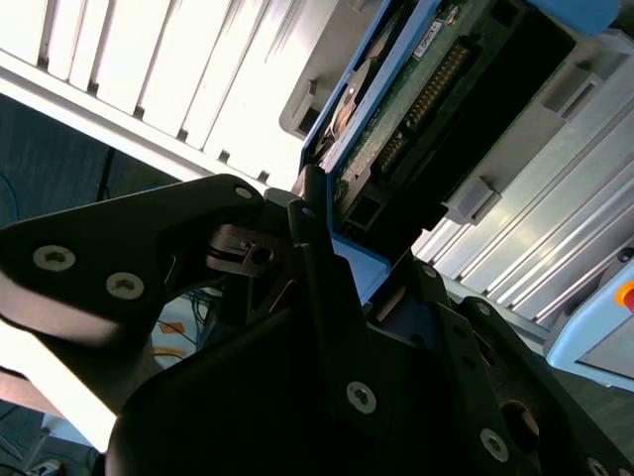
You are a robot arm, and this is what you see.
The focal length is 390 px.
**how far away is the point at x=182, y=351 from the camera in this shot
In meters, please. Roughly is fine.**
1.53 m.

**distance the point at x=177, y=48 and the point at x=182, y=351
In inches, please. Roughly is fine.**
The distance is about 56 in.

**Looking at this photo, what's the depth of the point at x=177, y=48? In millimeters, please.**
308 mm or so.

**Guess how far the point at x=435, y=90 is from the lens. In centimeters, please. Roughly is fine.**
The point at x=435, y=90 sits about 11 cm away.

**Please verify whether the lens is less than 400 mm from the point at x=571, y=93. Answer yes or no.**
yes

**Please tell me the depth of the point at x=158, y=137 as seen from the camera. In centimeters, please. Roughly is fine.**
35 cm or so.

